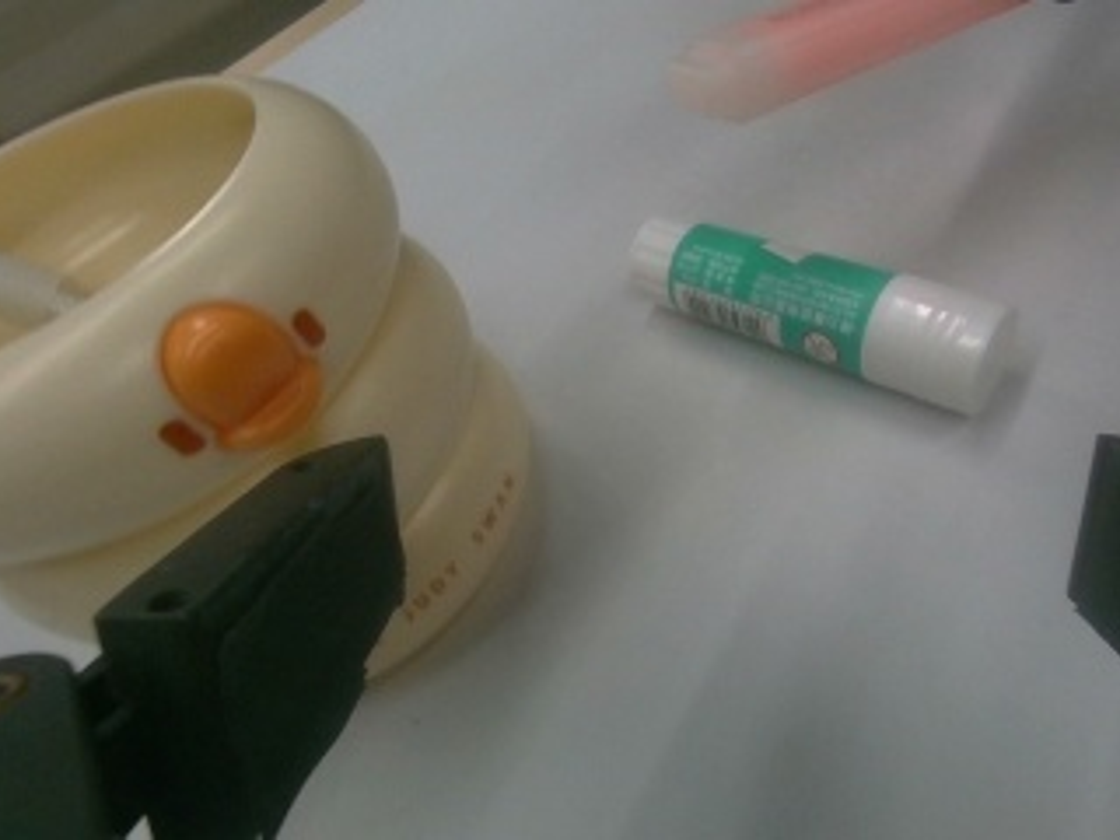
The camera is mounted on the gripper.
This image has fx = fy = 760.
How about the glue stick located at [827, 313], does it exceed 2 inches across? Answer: no
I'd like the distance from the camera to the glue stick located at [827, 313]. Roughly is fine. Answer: 0.17 metres
